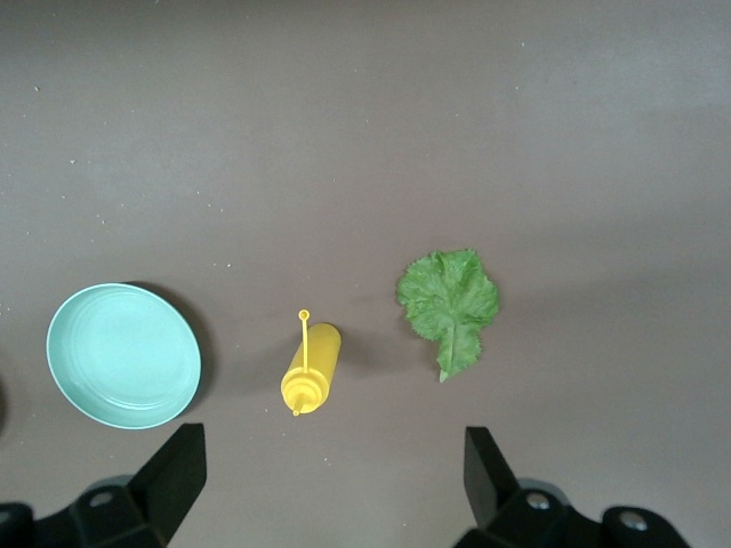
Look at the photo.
Operator: What's the fingertip-to-target distance if the target is the yellow squeeze bottle? Roughly is fine. Tell me briefly.
Robot: 127 mm.
Operator: Along the approach axis only, how far from the fingertips to the green lettuce leaf? Roughly is fine. Tell me briefly.
Robot: Close to 379 mm.
Operator: The green lettuce leaf sideways from the fingers: how far? Roughly is fine. Tell me briefly.
Robot: Around 112 mm to the right.
